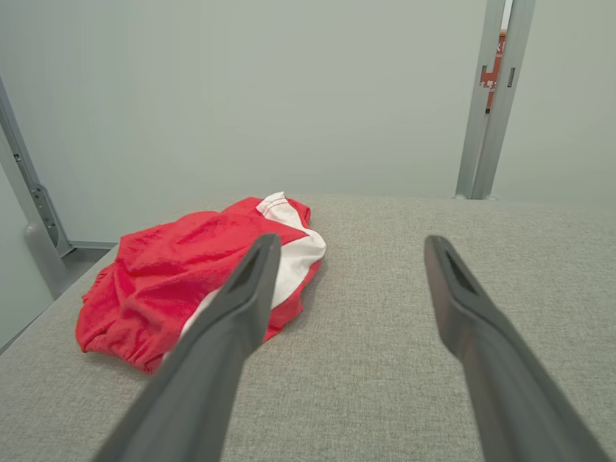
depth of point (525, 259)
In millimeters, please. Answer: 322 mm
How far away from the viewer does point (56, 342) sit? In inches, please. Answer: 11.4 in
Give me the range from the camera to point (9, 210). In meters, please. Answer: 0.651 m
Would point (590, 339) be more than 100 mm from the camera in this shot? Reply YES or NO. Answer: YES
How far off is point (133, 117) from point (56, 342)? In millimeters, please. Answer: 605 mm
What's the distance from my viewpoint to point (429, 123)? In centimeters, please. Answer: 69.4 cm
